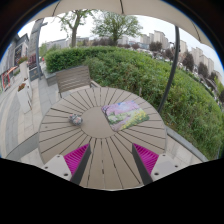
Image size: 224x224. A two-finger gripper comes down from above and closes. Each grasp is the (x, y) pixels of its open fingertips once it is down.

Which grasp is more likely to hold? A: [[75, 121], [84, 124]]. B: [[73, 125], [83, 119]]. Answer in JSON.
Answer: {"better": "B", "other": "finger_hits_object"}

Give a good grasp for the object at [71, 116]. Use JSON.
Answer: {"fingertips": [[71, 125], [82, 117]]}

